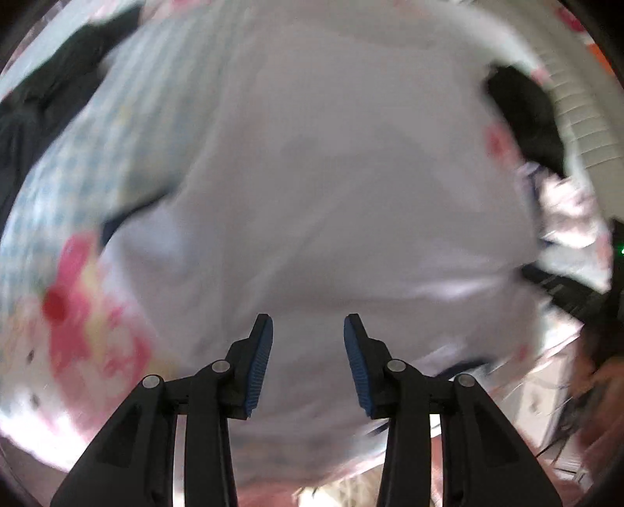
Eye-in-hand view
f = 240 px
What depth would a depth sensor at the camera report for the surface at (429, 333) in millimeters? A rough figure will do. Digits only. 196
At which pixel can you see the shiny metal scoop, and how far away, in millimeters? shiny metal scoop not found
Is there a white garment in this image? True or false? true
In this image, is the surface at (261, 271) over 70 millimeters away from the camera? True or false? true
